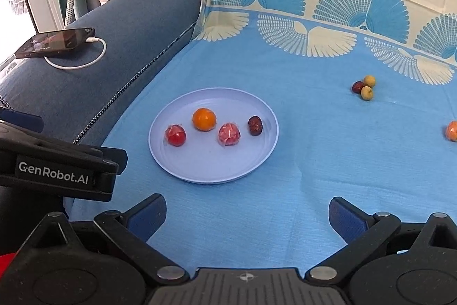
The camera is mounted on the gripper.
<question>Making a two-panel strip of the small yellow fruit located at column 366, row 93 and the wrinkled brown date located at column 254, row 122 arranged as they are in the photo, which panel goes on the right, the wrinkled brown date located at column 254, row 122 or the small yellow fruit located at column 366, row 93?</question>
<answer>The small yellow fruit.</answer>
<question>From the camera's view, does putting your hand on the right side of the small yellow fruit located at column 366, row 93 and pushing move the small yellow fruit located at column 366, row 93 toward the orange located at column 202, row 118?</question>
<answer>Yes.</answer>
